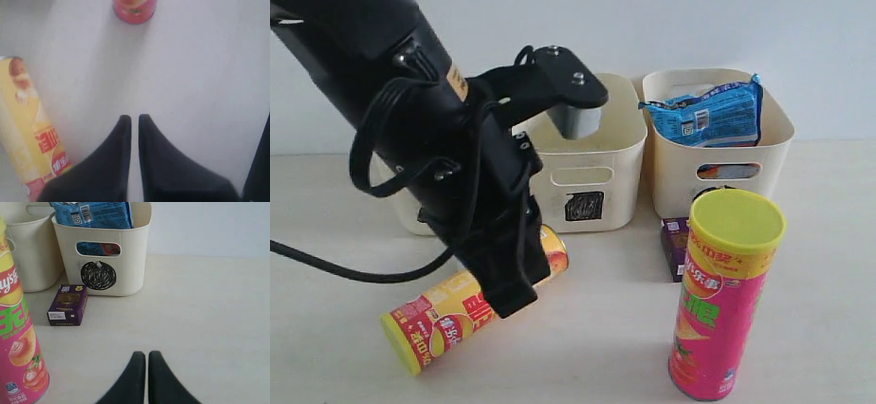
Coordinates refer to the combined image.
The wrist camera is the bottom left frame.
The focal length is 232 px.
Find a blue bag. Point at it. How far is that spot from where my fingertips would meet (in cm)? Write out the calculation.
Where the fingertips would meet: at (149, 366), depth ≈ 12.0 cm
Blue bag: at (92, 213), depth ≈ 41.7 cm
Ahead = object depth − fingertip depth = 41.7 − 12.0 = 29.7 cm
Right of the fingertips ≈ -10.3 cm
Down from the fingertips ≈ -19.5 cm
Distance = √(ahead² + right² + down²) = √(29.7² + (-10.3)² + (-19.5)²) = 37.0 cm
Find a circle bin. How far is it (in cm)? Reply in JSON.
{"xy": [137, 258], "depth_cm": 43.3}
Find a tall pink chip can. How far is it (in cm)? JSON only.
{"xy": [16, 343], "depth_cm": 22.7}
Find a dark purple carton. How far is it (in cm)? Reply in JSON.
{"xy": [68, 305], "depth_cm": 39.7}
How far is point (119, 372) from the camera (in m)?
0.32
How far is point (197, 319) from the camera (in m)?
0.42
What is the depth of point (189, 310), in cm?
44.7
